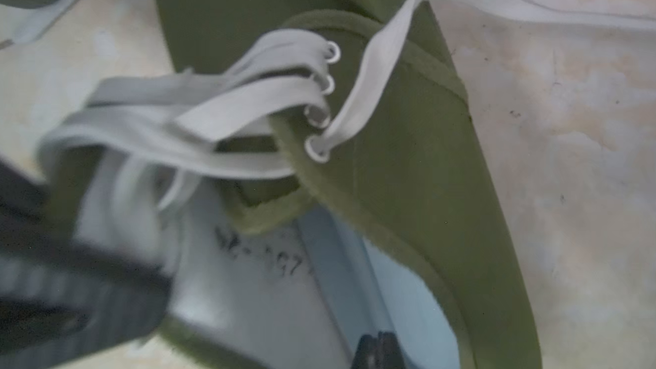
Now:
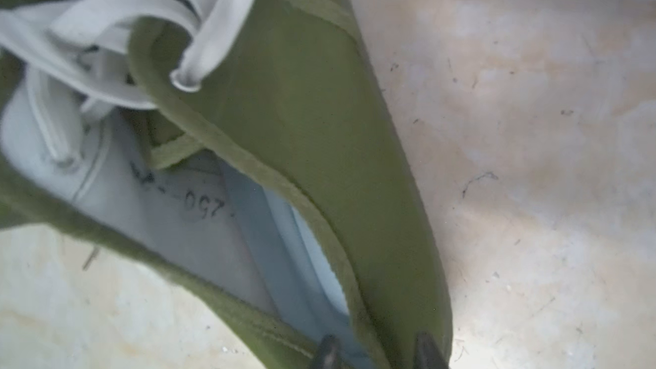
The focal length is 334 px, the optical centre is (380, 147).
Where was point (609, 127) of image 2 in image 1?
[543, 135]
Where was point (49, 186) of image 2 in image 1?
moved
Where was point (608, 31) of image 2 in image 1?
[577, 54]
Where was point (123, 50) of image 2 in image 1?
moved
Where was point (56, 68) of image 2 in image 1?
moved
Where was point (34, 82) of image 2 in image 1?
moved
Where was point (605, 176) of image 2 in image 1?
[523, 174]
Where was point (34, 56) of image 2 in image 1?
moved
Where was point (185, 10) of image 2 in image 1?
moved
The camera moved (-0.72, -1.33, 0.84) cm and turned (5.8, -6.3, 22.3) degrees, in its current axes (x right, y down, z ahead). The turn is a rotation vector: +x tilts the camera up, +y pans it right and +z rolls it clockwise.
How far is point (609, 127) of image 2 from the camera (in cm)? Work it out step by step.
Same point in image 1: (543, 135)
Lens distortion: small
Corrected for the turn = (543, 135) rotated by (-5.8, 6.3, -22.3) degrees = (577, 97)
Shift in x = 577 − 609 = -32 px
Pixels from centre = 577 − 380 = 197 px
Depth = (focal length × move right − pixels from centre × move ahead) ÷ shift = (334 × (-0.72) − 197 × 0.84) ÷ (-32) = (-240.48 − 165.48) ÷ (-32) = -405.96 ÷ (-32) = 12.7 cm
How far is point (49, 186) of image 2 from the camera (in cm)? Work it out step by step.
Same point in image 1: it moved, so can't triangulate
Depth ≈ 8.4 cm
